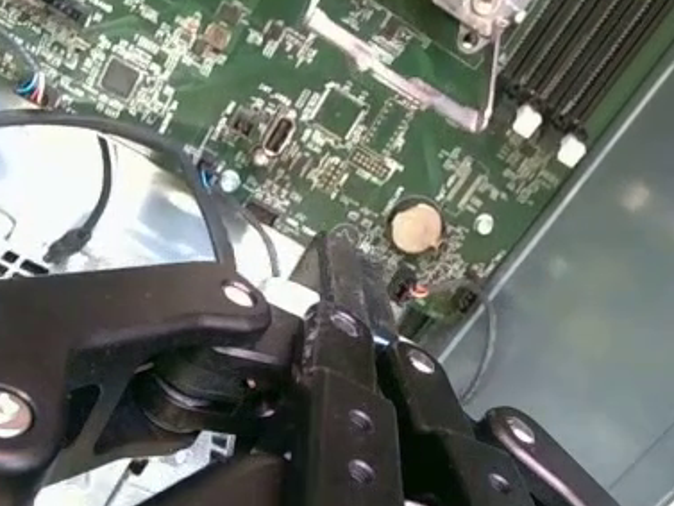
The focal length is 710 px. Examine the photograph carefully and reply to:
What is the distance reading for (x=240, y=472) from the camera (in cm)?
8.1

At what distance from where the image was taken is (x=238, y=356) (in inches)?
4.21

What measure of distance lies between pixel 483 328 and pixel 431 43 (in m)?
0.11

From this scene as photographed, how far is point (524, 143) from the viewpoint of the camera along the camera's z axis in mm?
279

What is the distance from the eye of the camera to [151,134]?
0.833 feet

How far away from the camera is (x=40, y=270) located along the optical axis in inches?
11.33

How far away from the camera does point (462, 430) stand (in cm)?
11.2

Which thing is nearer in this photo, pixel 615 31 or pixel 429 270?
pixel 615 31

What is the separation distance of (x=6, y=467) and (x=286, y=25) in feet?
0.71

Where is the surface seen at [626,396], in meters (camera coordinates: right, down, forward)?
(0.080, 0.040, 0.199)

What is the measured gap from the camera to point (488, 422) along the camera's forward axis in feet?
0.40

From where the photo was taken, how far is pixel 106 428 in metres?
0.10

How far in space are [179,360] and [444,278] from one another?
0.20 metres

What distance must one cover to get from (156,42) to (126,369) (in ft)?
0.61

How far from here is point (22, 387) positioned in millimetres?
71

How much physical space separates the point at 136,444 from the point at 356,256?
0.08m

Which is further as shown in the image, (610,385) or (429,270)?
(429,270)

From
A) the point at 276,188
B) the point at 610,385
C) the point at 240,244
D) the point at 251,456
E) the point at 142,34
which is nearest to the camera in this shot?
the point at 251,456

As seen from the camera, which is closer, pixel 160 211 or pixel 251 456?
pixel 251 456

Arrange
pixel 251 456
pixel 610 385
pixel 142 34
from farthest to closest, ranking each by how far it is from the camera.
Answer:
pixel 142 34 > pixel 610 385 > pixel 251 456

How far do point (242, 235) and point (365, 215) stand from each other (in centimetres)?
5.3

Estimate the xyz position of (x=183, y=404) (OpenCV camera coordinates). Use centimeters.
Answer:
(-2.4, 2.3, 10.6)

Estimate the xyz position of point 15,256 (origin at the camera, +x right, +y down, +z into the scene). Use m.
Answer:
(-0.130, 0.001, 0.279)
